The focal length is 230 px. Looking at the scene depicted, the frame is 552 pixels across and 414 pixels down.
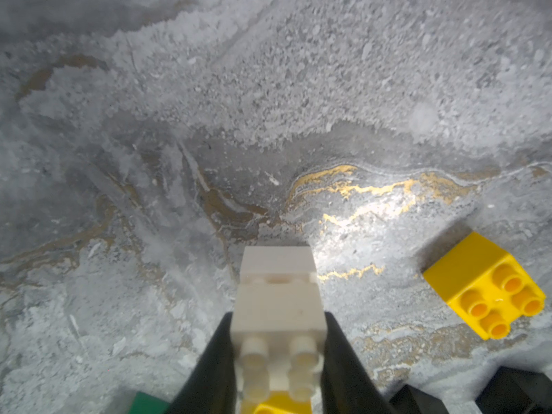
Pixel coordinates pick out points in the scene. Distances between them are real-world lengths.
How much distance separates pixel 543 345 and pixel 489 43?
15.6 centimetres

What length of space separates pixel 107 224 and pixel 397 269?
0.421 feet

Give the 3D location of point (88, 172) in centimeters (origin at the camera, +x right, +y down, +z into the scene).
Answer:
(-7.1, -1.2, 9.0)

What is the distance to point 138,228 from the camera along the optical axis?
0.10m

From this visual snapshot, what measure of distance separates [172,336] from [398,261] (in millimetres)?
117

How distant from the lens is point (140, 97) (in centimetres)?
8.0

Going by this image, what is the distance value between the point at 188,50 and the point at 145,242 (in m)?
0.07

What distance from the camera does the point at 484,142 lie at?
86 mm

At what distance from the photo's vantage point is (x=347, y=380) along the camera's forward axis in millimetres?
64

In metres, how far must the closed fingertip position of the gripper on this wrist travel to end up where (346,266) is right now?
0.04

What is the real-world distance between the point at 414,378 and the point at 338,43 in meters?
0.17

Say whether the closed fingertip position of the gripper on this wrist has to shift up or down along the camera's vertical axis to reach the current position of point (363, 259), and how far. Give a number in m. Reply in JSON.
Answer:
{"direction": "up", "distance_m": 0.025}

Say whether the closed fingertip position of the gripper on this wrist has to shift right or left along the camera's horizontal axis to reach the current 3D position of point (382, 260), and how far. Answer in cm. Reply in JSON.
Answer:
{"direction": "right", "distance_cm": 4.6}

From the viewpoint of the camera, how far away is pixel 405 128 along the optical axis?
0.08 m

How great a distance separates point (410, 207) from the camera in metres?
0.10

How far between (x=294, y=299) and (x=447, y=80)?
0.09m

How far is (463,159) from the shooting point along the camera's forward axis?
0.09m

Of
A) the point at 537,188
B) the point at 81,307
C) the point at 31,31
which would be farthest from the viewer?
the point at 81,307

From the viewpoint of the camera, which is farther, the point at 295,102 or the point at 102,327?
the point at 102,327

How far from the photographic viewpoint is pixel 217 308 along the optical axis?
0.381 feet

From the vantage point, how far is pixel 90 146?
0.284 feet

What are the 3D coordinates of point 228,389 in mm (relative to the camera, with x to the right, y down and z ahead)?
(-14, 51, 73)

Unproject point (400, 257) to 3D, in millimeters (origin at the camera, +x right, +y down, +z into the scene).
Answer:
(57, 22, 106)

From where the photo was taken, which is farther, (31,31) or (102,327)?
(102,327)

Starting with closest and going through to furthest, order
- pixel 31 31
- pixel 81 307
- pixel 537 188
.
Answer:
pixel 31 31 < pixel 537 188 < pixel 81 307

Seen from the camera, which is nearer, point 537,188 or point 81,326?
point 537,188

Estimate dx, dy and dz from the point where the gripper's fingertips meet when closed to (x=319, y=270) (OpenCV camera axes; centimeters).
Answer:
(1.8, -2.0, 1.1)
